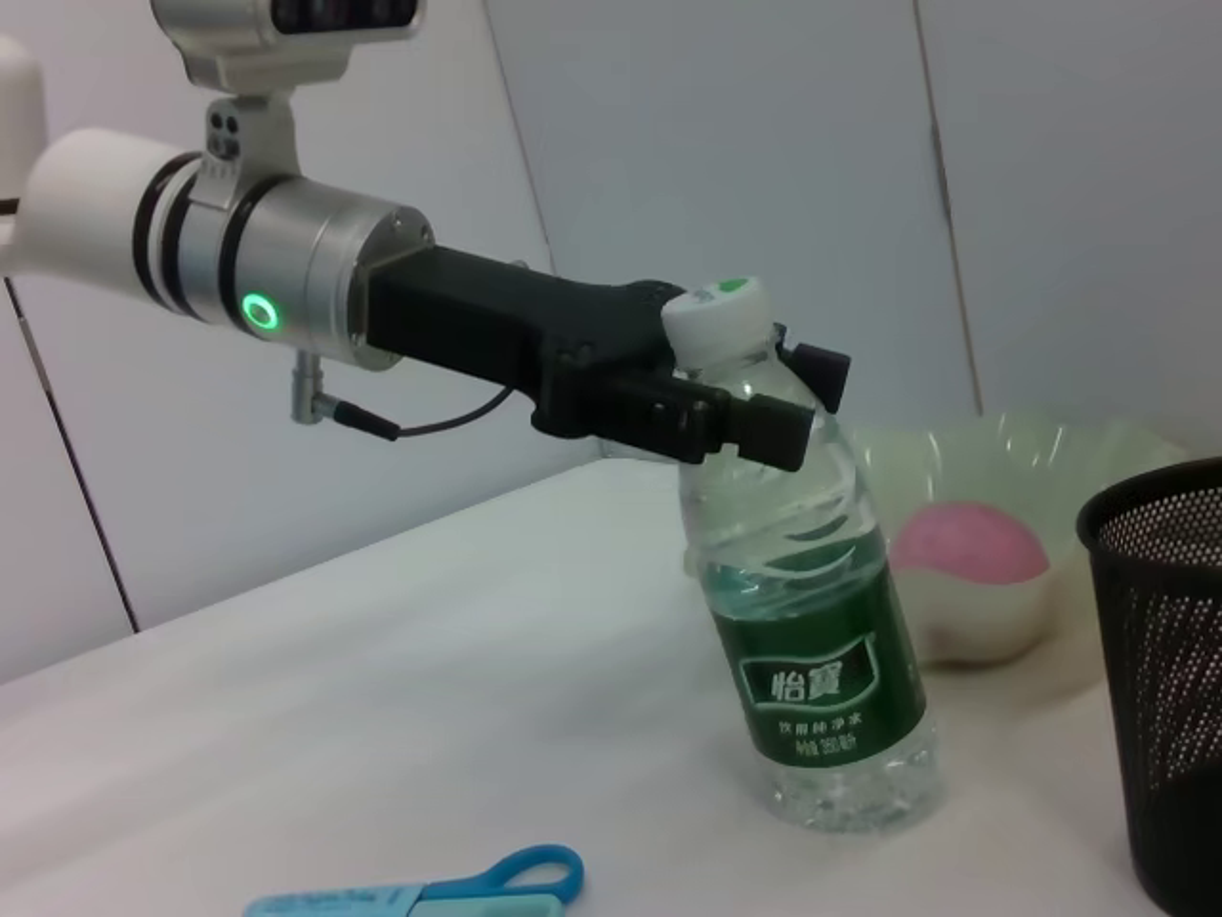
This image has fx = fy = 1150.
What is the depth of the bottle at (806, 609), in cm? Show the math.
Actual size ≈ 18.2 cm
Endpoints: (695, 293), (883, 828)
Size in the image = √((883 − 695)² + (828 − 293)²) = 567 px
Distance from the camera = focal length × actual size / size in the image = 1150 × 18.2 / 567 = 36.9 cm
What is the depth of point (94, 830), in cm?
50.4
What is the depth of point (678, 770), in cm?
43.7
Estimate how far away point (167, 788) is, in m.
0.530
